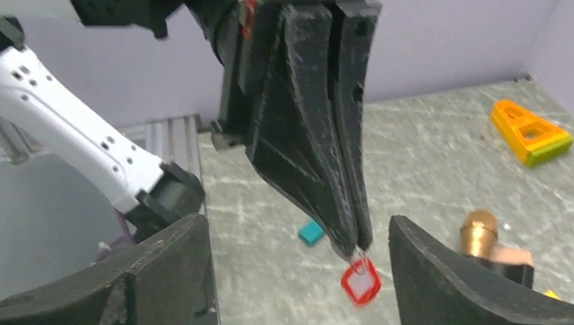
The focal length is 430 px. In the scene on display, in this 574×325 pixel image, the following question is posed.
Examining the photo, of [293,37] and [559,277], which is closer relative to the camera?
[293,37]

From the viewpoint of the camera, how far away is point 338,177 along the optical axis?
0.21m

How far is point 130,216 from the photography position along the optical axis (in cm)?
49.7

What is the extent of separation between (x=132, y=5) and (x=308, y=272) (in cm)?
41.3

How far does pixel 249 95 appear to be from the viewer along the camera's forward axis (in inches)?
8.91

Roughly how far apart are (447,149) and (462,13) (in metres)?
0.26

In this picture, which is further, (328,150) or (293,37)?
(328,150)

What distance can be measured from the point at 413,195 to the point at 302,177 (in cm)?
47.6

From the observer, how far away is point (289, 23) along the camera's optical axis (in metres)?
0.18

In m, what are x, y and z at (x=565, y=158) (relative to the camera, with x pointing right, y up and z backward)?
(0.486, 0.007, -0.711)

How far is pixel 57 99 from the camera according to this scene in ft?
1.49

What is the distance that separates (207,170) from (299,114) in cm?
53.7

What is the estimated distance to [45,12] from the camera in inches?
12.49

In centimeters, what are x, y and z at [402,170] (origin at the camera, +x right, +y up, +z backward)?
(19.5, -1.3, -70.4)

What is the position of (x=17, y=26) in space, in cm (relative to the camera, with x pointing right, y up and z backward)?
(-27.1, 13.7, -44.4)

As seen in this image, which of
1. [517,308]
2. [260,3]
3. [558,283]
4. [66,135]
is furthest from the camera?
[558,283]

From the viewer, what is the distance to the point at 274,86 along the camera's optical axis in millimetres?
213

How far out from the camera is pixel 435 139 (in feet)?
2.47

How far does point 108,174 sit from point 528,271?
49.8 cm

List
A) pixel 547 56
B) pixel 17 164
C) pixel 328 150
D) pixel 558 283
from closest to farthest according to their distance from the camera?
pixel 328 150
pixel 558 283
pixel 17 164
pixel 547 56

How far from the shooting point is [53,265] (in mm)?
598

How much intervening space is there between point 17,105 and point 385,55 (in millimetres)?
606

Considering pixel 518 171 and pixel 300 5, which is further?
pixel 518 171
